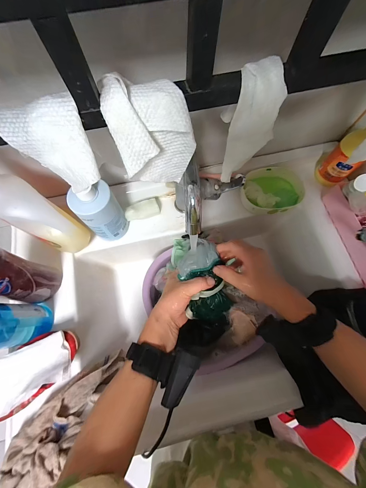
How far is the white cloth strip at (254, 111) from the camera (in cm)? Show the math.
Edge pixels: (255, 61), (227, 182)
Actual size ≈ 12.6 cm
Size in the image = √((255 − 227)² + (182 − 61)²) = 124 px
Focal length ≈ 210 px
Depth = focal length × actual size / size in the image = 210 × 12.6 / 124 = 21.3 cm
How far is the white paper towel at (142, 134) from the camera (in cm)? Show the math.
Edge pixels: (151, 81), (151, 182)
Actual size ≈ 10.4 cm
Size in the image = 182 − 81 = 101 px
Depth = focal length × actual size / size in the image = 210 × 10.4 / 101 = 21.6 cm
